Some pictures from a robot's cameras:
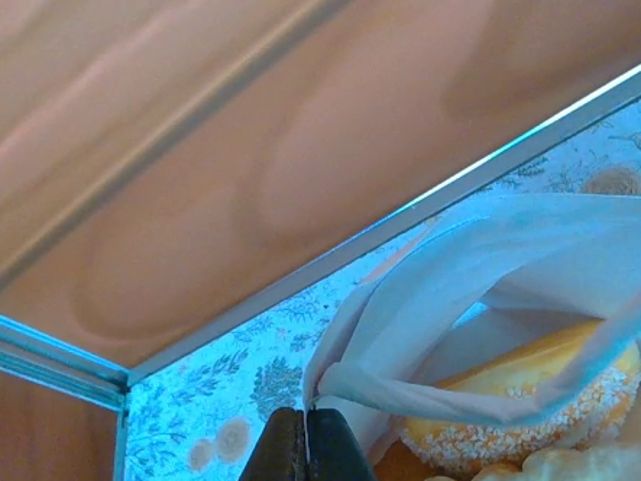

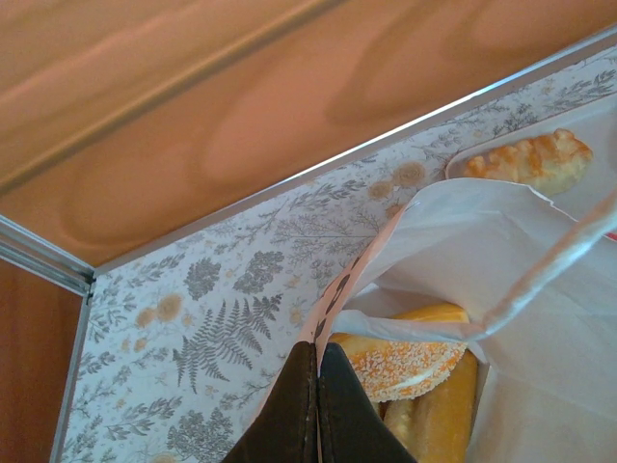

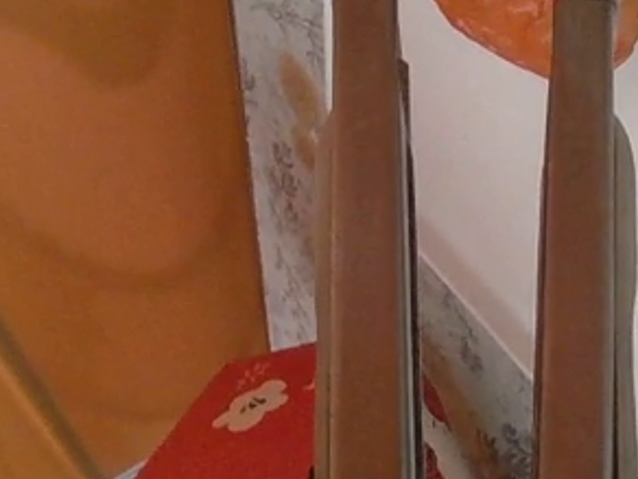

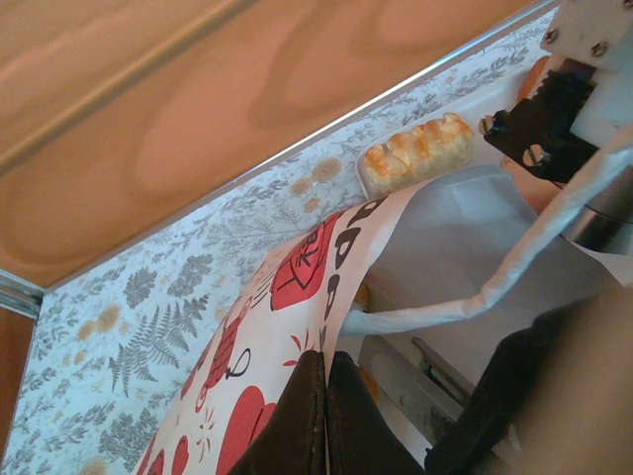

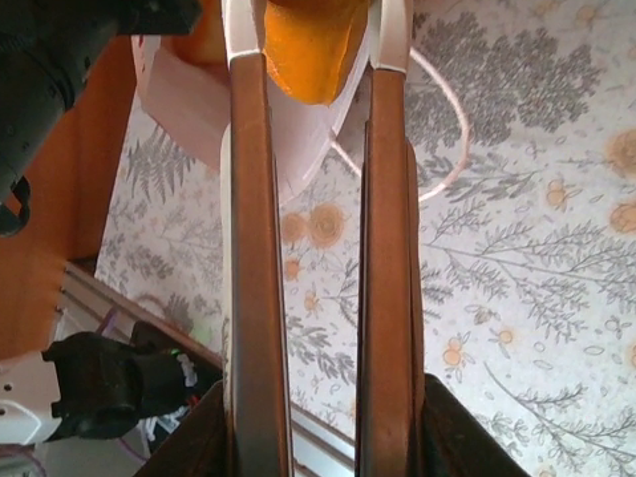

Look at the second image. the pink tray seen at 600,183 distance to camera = 0.36 m.
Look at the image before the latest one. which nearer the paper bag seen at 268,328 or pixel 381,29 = The paper bag seen at 268,328.
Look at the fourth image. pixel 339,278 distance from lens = 0.12 m.
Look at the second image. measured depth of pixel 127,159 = 0.51 m.
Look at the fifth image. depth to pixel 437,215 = 0.39 m.
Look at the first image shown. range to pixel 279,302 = 0.55 m.
